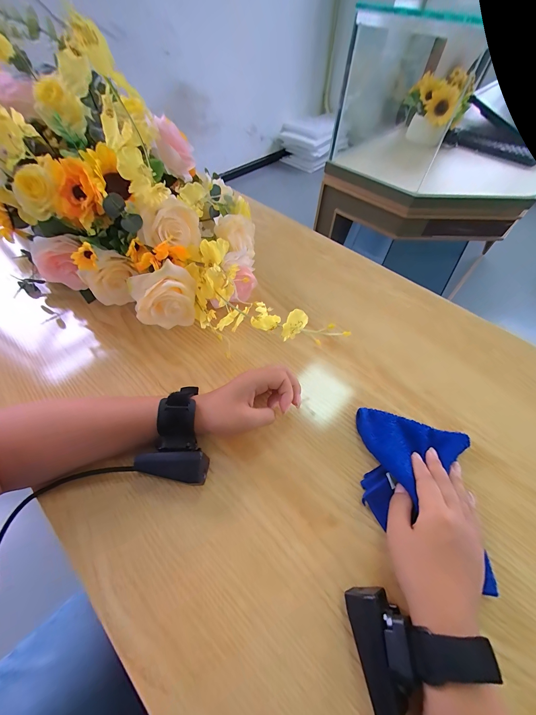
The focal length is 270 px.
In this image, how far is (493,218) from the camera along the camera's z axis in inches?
30.72

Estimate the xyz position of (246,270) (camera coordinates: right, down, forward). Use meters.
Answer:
(-0.032, -0.132, 0.404)

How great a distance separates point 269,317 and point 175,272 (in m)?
0.147

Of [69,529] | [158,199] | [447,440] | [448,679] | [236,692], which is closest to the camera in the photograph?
[448,679]

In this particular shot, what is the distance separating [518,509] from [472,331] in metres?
0.240

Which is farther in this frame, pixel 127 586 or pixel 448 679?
pixel 127 586

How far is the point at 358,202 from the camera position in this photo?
848mm

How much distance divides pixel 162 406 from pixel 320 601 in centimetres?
22.9

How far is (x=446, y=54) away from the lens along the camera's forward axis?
3.340 ft

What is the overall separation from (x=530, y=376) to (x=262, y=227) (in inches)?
20.69

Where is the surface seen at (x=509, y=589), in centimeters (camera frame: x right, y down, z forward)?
(22.1, 21.2, 24.4)

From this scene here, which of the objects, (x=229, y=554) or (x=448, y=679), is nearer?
(x=448, y=679)

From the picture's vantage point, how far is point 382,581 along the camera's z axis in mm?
246

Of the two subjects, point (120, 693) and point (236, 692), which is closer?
point (236, 692)

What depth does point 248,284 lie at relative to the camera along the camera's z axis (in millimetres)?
432

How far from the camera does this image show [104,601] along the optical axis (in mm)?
238

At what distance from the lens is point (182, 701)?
0.205m

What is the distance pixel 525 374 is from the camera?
0.363m

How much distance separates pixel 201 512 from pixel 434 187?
93.2 centimetres

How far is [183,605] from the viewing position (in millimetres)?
235

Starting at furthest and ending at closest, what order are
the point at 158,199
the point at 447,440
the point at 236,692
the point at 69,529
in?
1. the point at 158,199
2. the point at 447,440
3. the point at 69,529
4. the point at 236,692

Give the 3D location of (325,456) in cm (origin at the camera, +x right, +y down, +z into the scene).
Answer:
(6.7, 11.4, 30.9)

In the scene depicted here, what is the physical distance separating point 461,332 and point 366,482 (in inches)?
10.96
